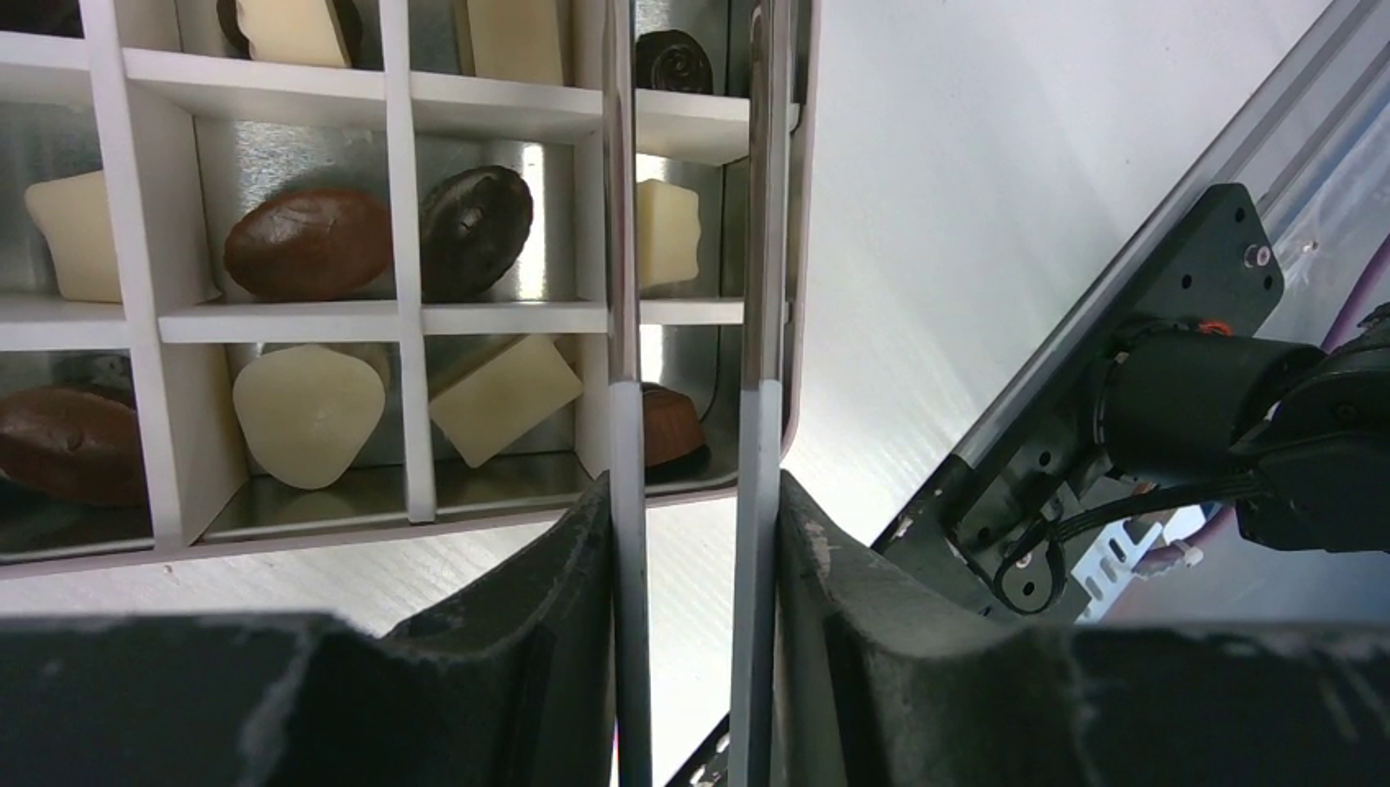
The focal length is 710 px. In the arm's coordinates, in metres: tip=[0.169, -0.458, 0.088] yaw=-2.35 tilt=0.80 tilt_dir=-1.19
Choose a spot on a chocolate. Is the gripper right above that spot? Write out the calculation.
Chocolate: pixel (305, 253)
Going straight down, the gripper lands at: (643, 446)
Gap right in the image ≈ -0.075 m
Gap up in the image ≈ 0.049 m
Image right, in the arm's axes = (cos(yaw), sin(yaw)) = (cos(-2.35), sin(-2.35)) = (-0.703, -0.711)
Image up, in the arm's axes = (-sin(yaw), cos(yaw)) = (0.711, -0.703)
Move = gap right × image right + gap up × image up = -0.075 × (-0.703, -0.711) + 0.049 × (0.711, -0.703) = (0.088, 0.019) m
Goal = tip + move = (0.169, -0.458) + (0.088, 0.019) = (0.257, -0.439) m
Distance to move = √(0.088² + 0.019²) = 0.090 m
Lined up (within 0.02 m)? 0.090 ≥ 0.02, so no
